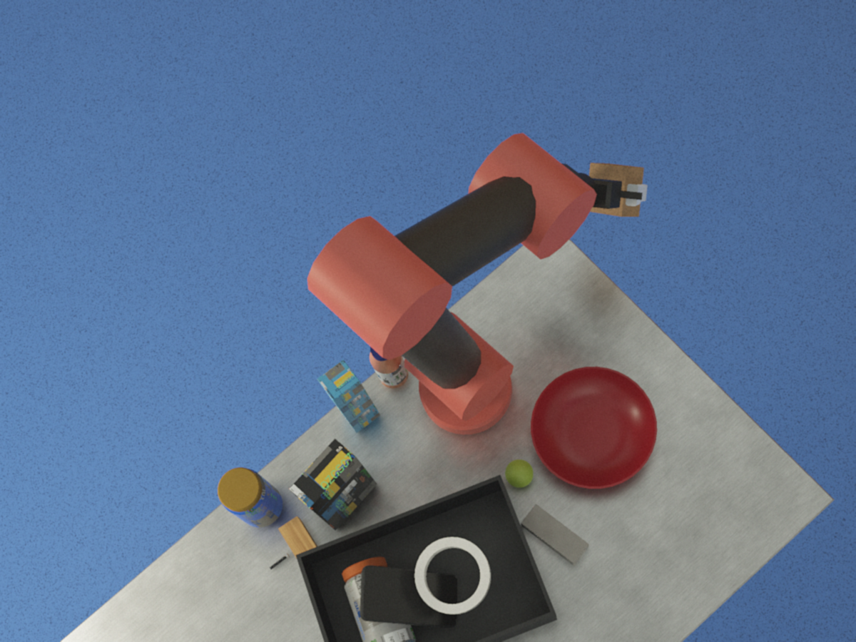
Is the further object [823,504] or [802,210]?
[802,210]

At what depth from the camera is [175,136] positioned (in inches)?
113.62

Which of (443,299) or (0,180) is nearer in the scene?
(443,299)

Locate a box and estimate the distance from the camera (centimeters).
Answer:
[334, 484], 162.2 centimeters

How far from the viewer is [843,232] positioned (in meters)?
2.623

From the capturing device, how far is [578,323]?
6.002 feet

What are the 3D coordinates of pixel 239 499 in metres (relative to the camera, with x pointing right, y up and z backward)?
(-0.254, -0.240, -1.669)

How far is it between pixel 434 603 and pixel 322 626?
0.501 feet

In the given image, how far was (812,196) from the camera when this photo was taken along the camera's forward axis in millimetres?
2657

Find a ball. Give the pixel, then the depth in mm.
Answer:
[518, 473], 1728 mm

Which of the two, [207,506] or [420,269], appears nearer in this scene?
[420,269]

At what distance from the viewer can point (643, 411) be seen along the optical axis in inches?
68.90

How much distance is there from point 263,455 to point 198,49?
101.0 centimetres

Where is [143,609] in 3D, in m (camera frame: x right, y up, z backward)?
(-0.405, -0.411, -1.768)

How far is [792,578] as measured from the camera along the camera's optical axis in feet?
7.906

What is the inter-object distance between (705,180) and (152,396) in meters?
1.288

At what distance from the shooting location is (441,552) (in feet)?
5.714

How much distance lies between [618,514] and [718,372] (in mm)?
904

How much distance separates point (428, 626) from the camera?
67.36 inches
